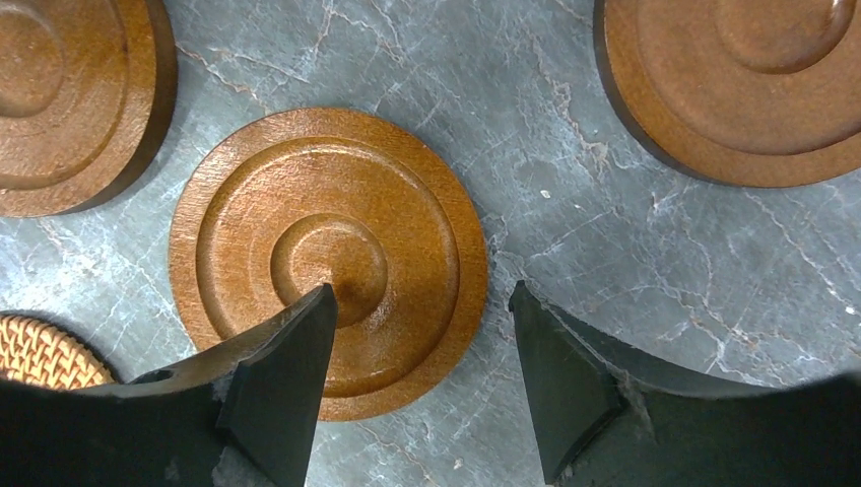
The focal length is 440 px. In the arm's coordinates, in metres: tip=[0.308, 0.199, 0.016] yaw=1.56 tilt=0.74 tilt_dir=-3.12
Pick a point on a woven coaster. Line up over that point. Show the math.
Woven coaster: at (46, 360)
Spot straight below the gripper: (423, 292)
Error right in the image ≈ -0.145 m
Error up in the image ≈ -0.031 m
Image right, in the arm's axes = (cos(yaw), sin(yaw)) = (cos(1.56), sin(1.56)) = (0.011, 1.000)
Image up, in the arm's axes = (-sin(yaw), cos(yaw)) = (-1.000, 0.011)
Move = error right * image right + error up * image up = -0.145 * (0.011, 1.000) + (-0.031) * (-1.000, 0.011) = (0.029, -0.145) m
Goal = tip + move = (0.308, 0.199) + (0.029, -0.145) = (0.337, 0.054) m
Distance to move = sqrt(0.029^2 + (-0.145)^2) = 0.148 m
Lined up before the move (within 0.02 m)? 0.148 >= 0.02, so no
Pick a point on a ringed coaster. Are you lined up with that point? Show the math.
Ringed coaster: at (324, 200)
Spot straight below the gripper: (423, 292)
Error right in the image ≈ -0.033 m
Error up in the image ≈ 0.032 m
Image right, in the arm's axes = (cos(yaw), sin(yaw)) = (cos(1.56), sin(1.56)) = (0.011, 1.000)
Image up, in the arm's axes = (-sin(yaw), cos(yaw)) = (-1.000, 0.011)
Move = error right * image right + error up * image up = -0.033 * (0.011, 1.000) + 0.032 * (-1.000, 0.011) = (-0.032, -0.033) m
Goal = tip + move = (0.308, 0.199) + (-0.032, -0.033) = (0.276, 0.166) m
Distance to move = sqrt((-0.032)^2 + (-0.033)^2) = 0.046 m
Lined up (within 0.02 m)? 0.046 >= 0.02, so no
